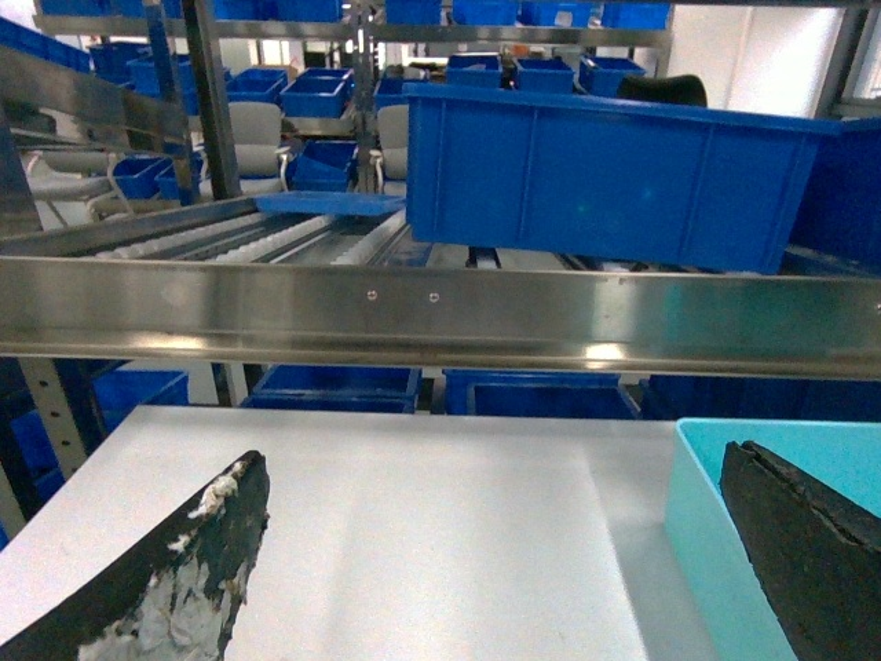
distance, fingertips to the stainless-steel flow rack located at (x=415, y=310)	0.40 metres
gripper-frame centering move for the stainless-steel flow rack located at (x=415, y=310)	left by 0.04 metres and down by 0.16 metres
